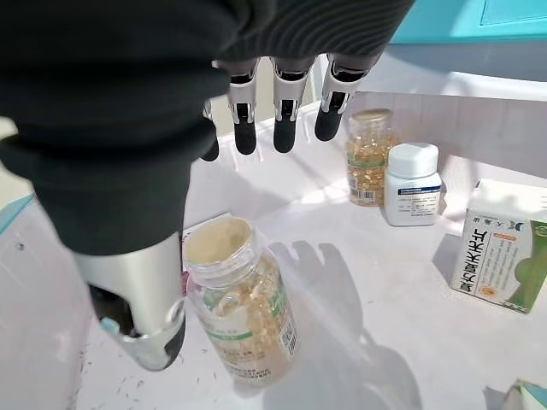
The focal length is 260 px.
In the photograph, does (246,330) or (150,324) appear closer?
(150,324)

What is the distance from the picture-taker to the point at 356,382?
0.511ft

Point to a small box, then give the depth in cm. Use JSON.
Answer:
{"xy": [500, 255], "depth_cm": 15.3}

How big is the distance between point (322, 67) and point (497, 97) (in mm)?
197

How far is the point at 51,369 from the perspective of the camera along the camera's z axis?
0.19 m

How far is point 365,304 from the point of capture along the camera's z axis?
0.638ft

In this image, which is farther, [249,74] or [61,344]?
[61,344]

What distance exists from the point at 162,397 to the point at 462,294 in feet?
0.71

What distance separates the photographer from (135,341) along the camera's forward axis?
2.83 inches

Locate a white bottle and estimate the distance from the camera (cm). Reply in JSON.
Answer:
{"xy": [412, 184], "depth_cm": 22.7}

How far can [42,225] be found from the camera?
0.22 metres

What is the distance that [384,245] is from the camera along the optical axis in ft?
0.77

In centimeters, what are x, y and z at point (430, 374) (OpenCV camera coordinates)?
(9.1, 9.5, 14.9)

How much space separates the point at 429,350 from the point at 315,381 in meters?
0.07

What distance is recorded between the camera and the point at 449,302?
0.18 meters

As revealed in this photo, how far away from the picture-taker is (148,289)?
65mm

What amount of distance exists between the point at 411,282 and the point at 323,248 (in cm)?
7.8

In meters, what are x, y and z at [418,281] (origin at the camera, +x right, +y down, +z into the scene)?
(0.112, 0.055, 0.198)

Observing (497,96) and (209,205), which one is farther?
(209,205)
